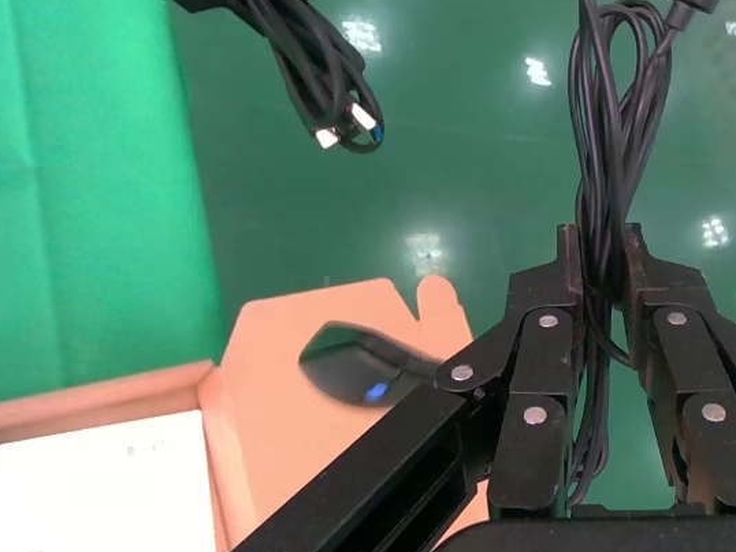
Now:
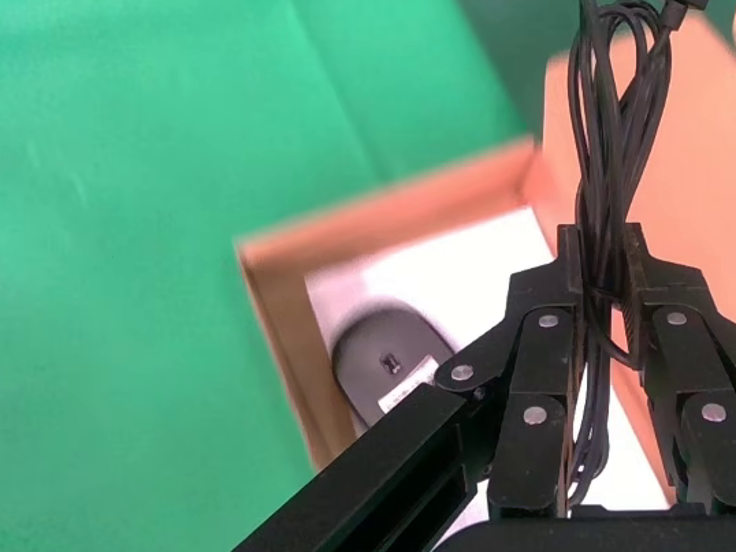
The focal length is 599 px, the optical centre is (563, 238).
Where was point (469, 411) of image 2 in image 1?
on the gripper
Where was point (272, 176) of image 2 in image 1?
out of view
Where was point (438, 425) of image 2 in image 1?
on the gripper
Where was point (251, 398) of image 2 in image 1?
out of view
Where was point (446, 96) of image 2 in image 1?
[161, 297]
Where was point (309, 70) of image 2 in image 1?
[31, 257]
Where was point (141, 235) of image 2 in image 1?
out of view
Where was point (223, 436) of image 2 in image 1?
out of view
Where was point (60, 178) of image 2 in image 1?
out of view
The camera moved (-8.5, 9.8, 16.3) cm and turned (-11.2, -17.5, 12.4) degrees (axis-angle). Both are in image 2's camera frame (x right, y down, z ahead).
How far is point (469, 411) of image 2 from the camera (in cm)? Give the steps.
Same point in image 1: it moves with the camera, so can't triangulate
Estimated depth ≈ 9.5 cm
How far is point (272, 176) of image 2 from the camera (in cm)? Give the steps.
Same point in image 1: out of view, so can't triangulate
Estimated depth ≈ 36.0 cm
